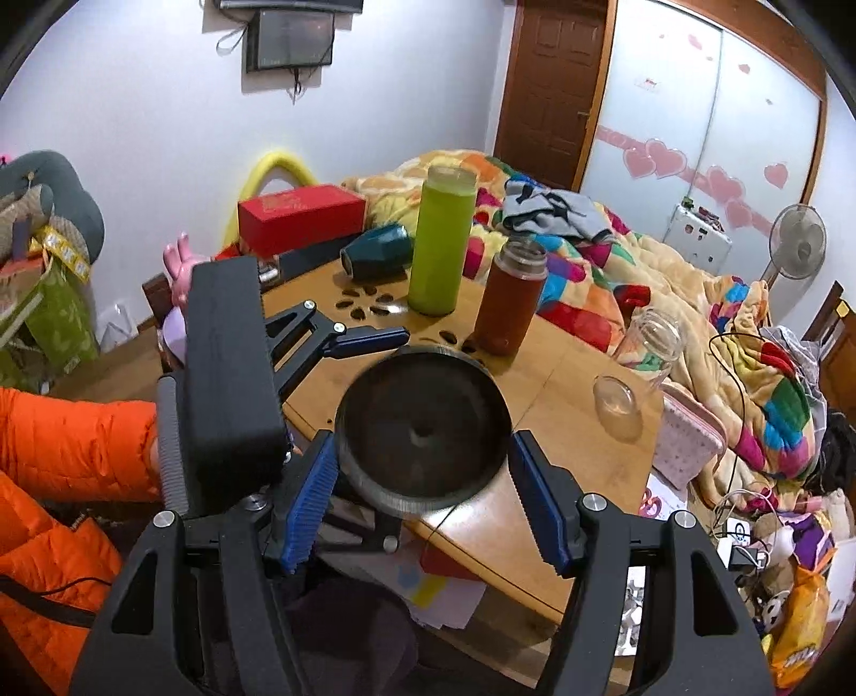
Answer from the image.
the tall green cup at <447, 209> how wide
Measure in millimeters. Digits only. 60
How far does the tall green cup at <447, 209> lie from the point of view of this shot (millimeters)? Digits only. 326
